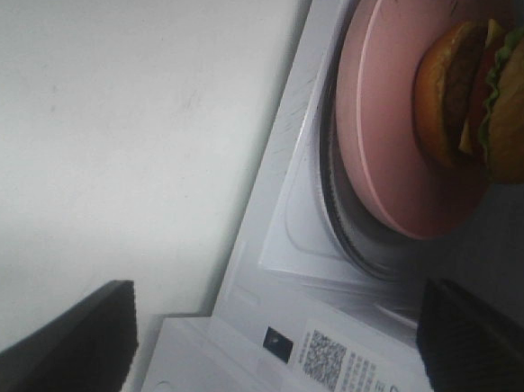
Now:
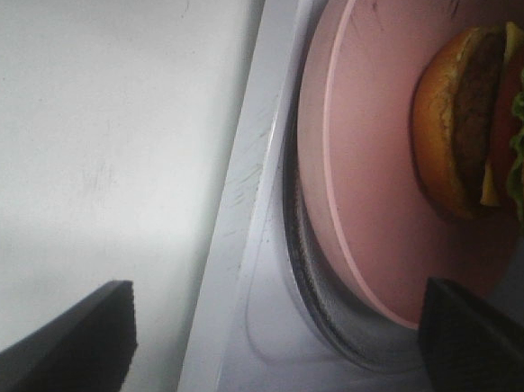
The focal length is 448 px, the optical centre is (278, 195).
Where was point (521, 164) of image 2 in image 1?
[489, 118]
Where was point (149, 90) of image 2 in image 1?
[229, 42]
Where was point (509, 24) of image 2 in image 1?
[491, 21]
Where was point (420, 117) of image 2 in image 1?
[421, 84]
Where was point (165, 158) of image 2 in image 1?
[234, 94]
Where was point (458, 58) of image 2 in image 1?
[453, 42]
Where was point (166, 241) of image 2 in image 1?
[228, 156]
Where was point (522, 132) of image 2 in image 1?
[492, 96]
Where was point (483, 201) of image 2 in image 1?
[460, 147]
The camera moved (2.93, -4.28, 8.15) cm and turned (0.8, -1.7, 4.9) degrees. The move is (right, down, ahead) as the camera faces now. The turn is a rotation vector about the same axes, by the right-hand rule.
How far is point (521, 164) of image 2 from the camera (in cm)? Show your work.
Same point in image 1: (489, 118)
Lens distortion: small
Corrected for the turn = (489, 118) rotated by (-0.8, 1.7, -4.9) degrees = (498, 105)
Parallax in y = 105 - 164 = -59 px
Pixels from centre = 105 - 195 = -90 px
Depth = (focal length × move down - pixels from centre × move ahead) / parallax = (448 × (-4.28) - (-90) × 8.15) / (-59) = (-1917.44 - (-733.5)) / (-59) = -1183.94 / (-59) = 20.1 cm
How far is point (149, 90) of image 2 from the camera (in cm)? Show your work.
Same point in image 1: (229, 42)
Lens distortion: small
Corrected for the turn = (229, 42) rotated by (-0.8, 1.7, -4.9) degrees = (230, 54)
Parallax in x = 230 - 149 = 81 px
Pixels from centre = 230 - 278 = -48 px
Depth = (focal length × move right - pixels from centre × move ahead) / parallax = (448 × 2.93 - (-48) × 8.15) / 81 = (1312.64 - (-391.2)) / 81 = 1703.84 / 81 = 21.0 cm
